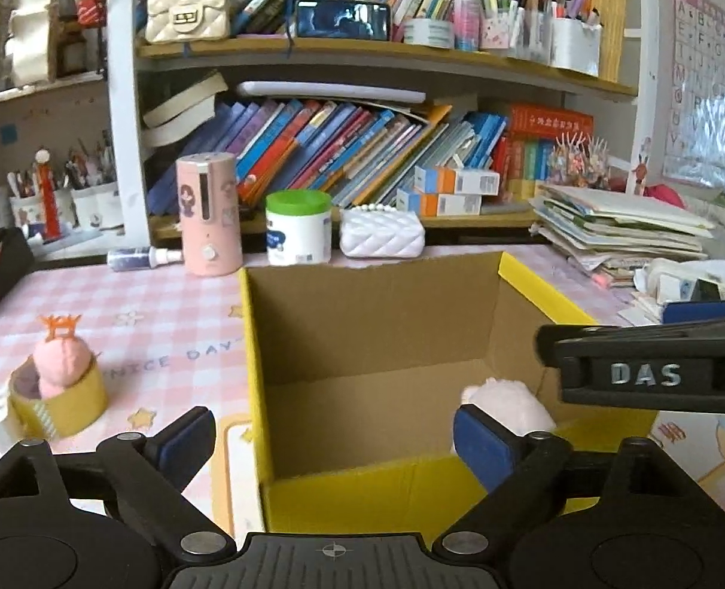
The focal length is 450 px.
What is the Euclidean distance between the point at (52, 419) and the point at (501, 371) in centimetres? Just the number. 41.8
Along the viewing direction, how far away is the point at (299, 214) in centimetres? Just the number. 59.2
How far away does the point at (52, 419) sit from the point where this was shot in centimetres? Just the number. 29.9
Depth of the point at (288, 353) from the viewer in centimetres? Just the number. 39.0
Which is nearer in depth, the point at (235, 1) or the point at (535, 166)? point at (235, 1)
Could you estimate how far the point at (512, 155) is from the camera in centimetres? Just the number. 86.1
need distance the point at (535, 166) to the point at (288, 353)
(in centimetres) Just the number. 74.9
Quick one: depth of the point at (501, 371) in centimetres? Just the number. 42.6
